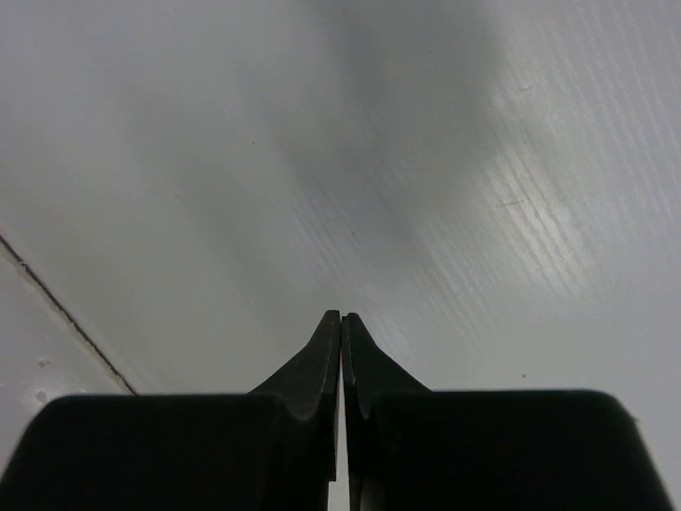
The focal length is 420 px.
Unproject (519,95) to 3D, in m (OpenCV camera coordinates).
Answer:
(0.071, -0.068, 0.171)

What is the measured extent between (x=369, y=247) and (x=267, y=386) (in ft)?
0.44

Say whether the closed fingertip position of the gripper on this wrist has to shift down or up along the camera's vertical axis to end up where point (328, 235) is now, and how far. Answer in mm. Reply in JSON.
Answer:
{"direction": "up", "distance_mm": 34}

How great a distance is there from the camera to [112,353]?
274mm

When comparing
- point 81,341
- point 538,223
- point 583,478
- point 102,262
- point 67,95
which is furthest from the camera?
point 81,341

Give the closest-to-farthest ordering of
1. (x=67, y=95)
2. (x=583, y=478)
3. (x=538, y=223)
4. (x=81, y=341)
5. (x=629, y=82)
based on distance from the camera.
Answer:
(x=583, y=478)
(x=629, y=82)
(x=538, y=223)
(x=67, y=95)
(x=81, y=341)

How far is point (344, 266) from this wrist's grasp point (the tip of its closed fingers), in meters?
0.07

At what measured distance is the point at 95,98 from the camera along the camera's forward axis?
21.0 cm

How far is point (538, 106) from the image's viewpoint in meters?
0.17

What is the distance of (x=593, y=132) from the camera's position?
170mm

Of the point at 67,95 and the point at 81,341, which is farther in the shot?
the point at 81,341

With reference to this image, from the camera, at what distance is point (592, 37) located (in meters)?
0.16

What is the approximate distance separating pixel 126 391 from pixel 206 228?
0.467ft

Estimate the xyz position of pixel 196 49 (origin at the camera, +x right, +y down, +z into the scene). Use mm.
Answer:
(-70, -97, 191)

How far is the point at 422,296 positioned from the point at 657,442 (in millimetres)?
147

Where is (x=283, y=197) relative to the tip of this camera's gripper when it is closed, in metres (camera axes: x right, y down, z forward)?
(-0.029, -0.053, 0.060)

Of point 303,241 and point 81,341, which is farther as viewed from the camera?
point 81,341

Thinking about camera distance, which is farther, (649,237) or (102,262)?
(102,262)

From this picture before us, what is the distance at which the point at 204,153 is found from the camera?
0.21 m

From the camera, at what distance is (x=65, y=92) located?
212mm

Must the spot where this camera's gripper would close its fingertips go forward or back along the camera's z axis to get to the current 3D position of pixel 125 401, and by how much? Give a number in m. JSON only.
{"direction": "back", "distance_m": 0.115}

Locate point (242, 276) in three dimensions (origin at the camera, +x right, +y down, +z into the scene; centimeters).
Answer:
(-5.9, 0.9, 23.1)

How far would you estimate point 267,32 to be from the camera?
182mm

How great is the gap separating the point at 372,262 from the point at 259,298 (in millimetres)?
69

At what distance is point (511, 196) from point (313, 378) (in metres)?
0.14

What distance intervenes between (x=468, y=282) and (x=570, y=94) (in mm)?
92

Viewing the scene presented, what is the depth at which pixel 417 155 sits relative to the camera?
7.41 inches
